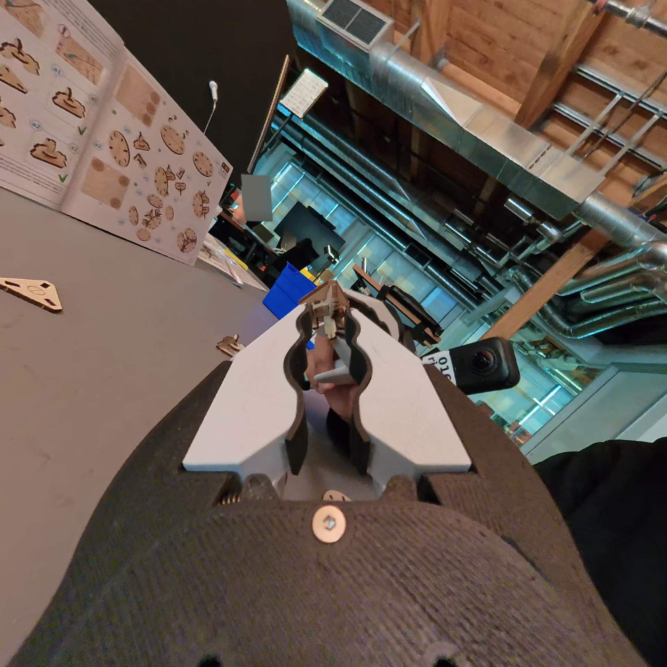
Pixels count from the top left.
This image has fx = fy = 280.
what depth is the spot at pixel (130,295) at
about 0.8 feet
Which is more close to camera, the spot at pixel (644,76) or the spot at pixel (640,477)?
the spot at pixel (640,477)
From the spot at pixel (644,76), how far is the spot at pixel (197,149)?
about 11.0 feet
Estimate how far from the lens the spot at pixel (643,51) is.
about 6.3 feet
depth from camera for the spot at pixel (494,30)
about 8.1 feet
